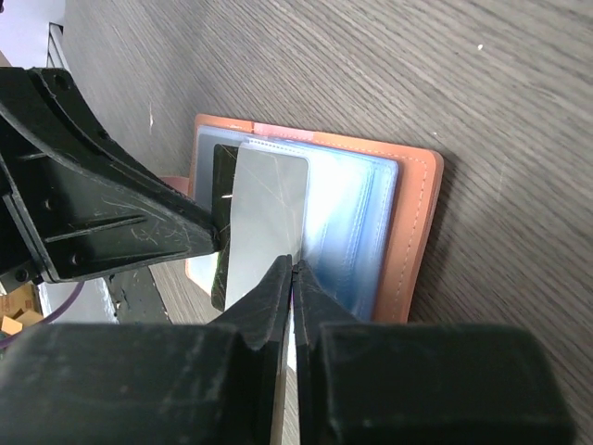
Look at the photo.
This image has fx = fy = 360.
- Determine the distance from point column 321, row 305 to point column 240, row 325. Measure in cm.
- 2.3cm
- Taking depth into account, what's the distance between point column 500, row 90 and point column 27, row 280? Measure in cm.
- 20.7cm
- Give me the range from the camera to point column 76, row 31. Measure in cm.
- 42.1cm
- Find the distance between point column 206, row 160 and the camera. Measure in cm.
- 20.0cm
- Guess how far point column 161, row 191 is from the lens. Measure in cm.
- 16.9cm
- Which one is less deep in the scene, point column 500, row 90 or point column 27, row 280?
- point column 500, row 90
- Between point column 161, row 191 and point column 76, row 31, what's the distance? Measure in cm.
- 38.2cm
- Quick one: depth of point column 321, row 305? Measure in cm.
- 9.3cm
